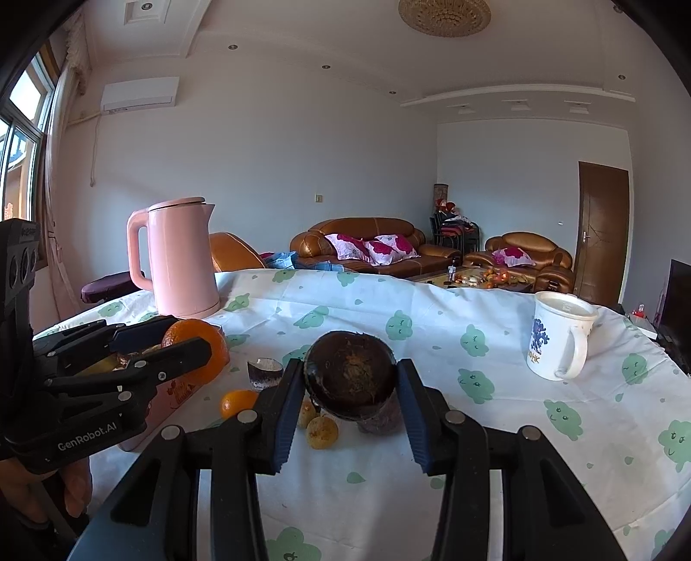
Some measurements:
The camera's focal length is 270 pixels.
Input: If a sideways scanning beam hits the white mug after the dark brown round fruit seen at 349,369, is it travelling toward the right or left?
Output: right
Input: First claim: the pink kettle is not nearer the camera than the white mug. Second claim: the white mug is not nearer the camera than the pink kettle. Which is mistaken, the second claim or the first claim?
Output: the second claim
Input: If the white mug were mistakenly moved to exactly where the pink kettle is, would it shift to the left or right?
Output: left
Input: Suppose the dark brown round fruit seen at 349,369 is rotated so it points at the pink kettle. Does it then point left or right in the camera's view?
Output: left
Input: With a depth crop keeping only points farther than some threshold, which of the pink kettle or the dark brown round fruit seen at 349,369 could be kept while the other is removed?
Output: the pink kettle
